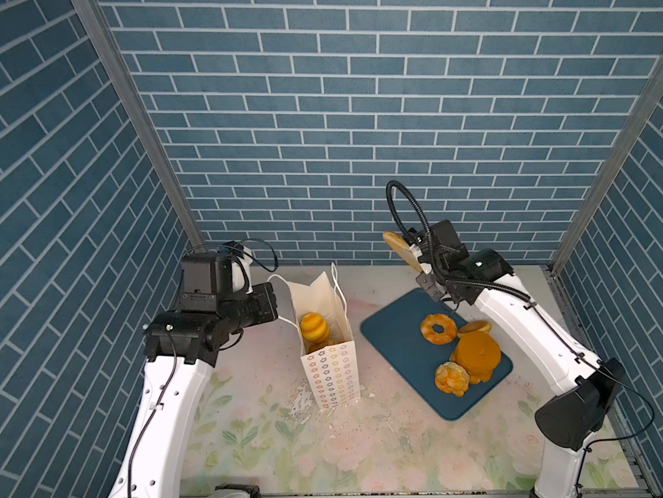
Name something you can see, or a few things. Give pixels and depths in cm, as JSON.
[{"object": "long oval yellow bread", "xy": [315, 331], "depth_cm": 89.7}, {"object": "white paper bag", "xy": [328, 347], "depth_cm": 72.4}, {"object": "ring doughnut bread", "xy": [450, 329], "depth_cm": 104.7}, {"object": "large round orange cake", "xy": [479, 353], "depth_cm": 92.3}, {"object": "dark teal tray mat", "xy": [395, 328], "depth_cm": 106.9}, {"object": "knotted yellow bread roll", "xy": [451, 377], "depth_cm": 89.3}]
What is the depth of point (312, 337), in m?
0.901
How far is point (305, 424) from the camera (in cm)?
89.7
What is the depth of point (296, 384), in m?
0.967
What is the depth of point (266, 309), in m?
0.617
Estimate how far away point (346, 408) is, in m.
0.922
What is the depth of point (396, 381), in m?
0.974
